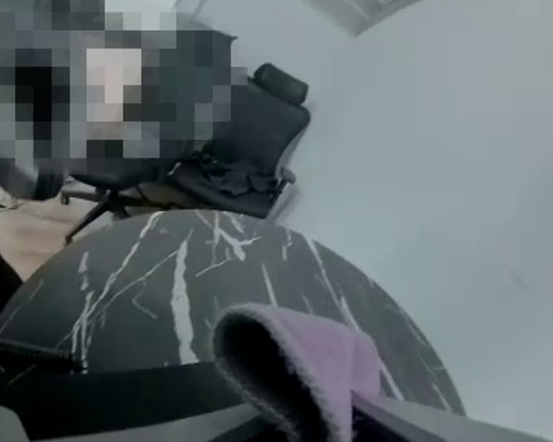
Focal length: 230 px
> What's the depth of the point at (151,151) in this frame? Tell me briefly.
Somewhere near 116cm.
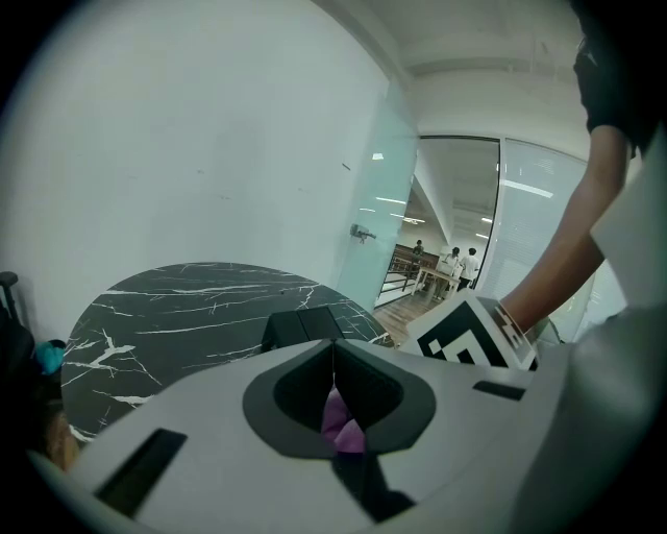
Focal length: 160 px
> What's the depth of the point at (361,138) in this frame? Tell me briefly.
Somewhere near 92cm.
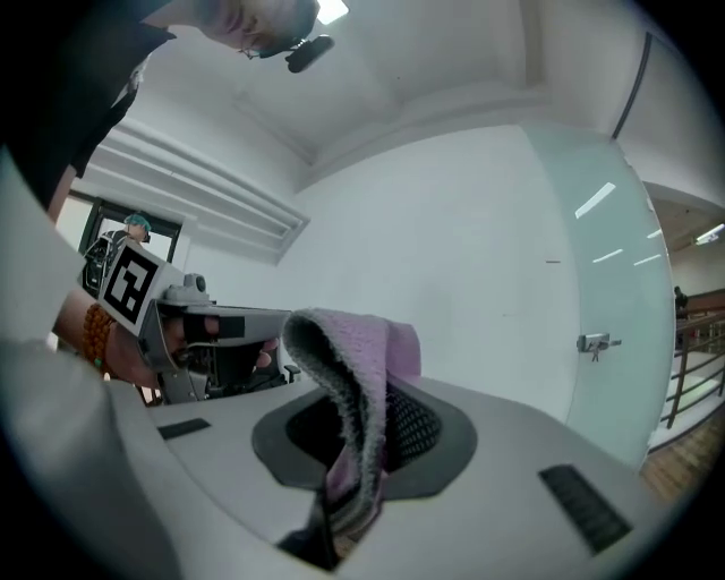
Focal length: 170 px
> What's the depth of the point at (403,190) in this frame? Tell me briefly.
Somewhere near 111cm.
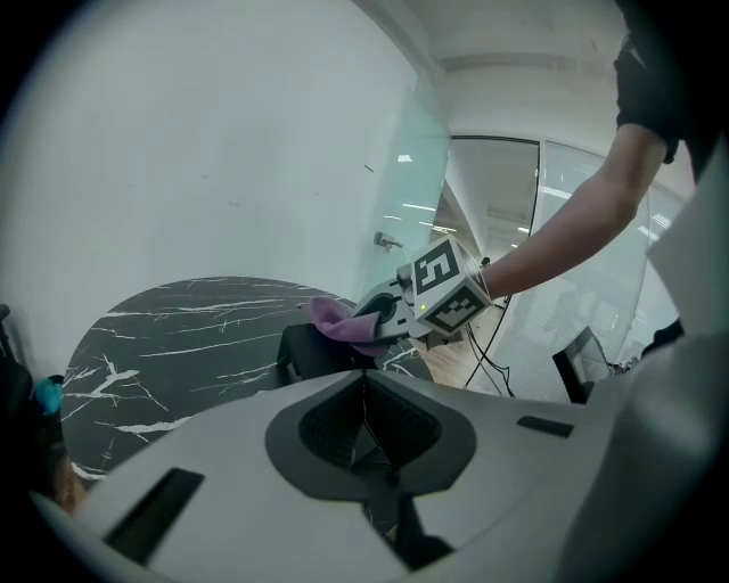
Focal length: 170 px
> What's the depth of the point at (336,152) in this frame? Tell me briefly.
Somewhere near 72cm.
